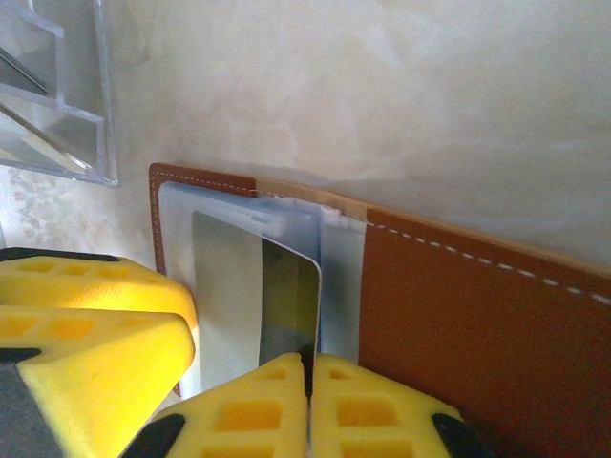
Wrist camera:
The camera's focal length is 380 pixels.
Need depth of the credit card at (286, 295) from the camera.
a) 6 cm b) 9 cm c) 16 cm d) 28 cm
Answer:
b
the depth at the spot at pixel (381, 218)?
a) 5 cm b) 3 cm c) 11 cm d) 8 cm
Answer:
d
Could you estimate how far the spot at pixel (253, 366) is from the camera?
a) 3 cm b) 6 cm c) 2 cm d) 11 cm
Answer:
d
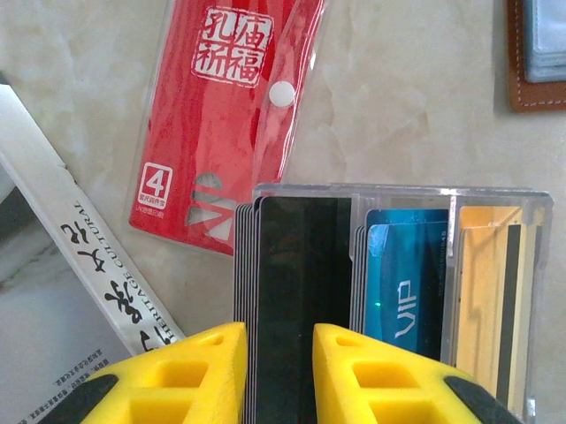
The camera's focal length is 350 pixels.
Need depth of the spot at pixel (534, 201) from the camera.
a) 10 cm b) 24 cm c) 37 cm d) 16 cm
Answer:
d
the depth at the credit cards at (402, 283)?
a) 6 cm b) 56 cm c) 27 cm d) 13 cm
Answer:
d
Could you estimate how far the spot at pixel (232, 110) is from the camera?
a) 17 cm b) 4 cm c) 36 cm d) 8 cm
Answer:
a
